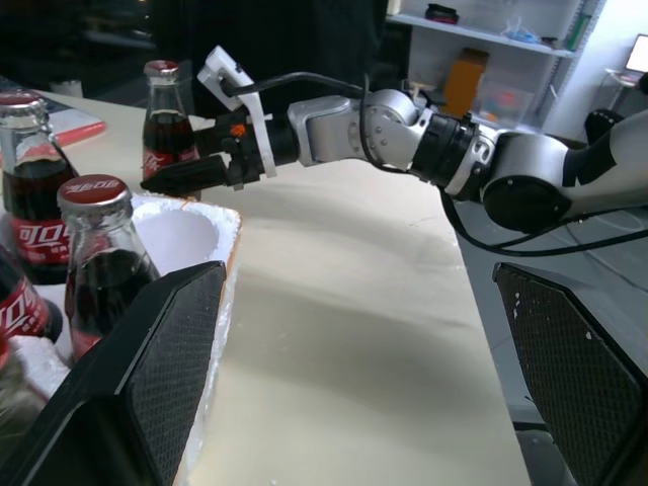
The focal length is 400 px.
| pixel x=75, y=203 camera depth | 16cm |
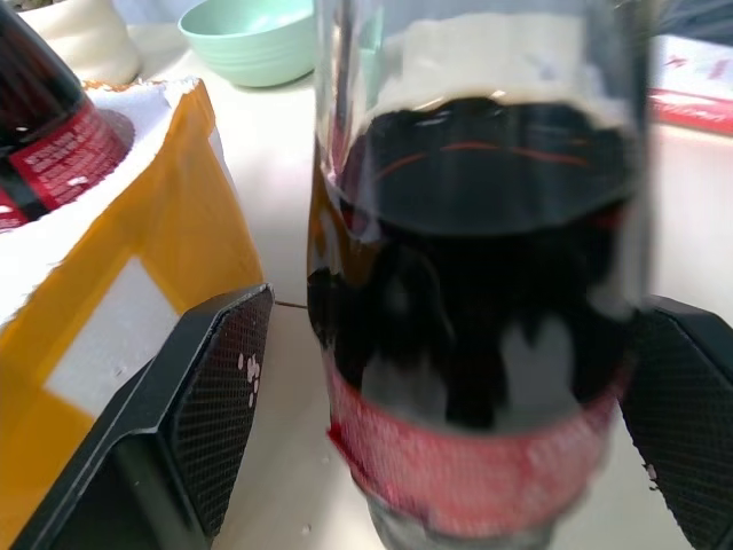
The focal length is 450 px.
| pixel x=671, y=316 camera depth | 7cm |
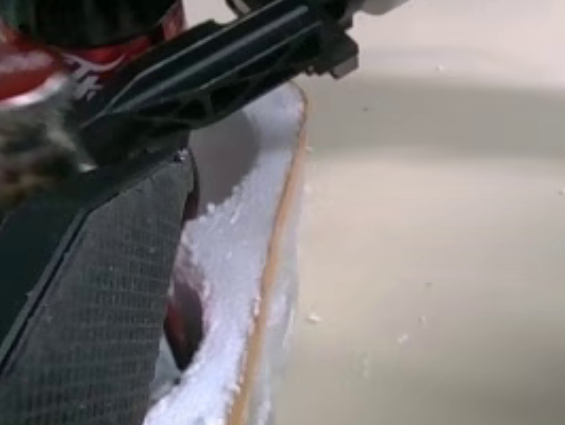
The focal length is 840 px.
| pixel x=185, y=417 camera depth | 22cm |
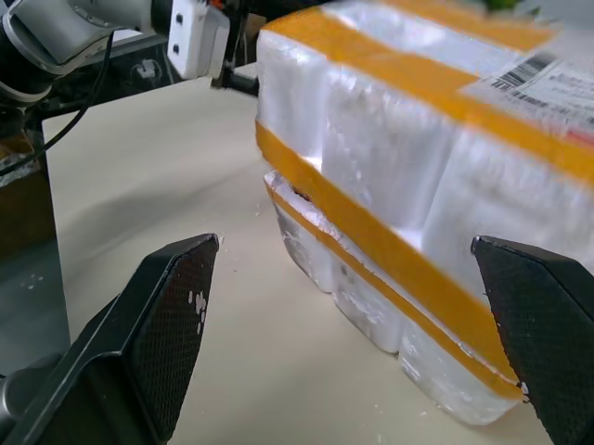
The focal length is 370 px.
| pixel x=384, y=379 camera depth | 29cm |
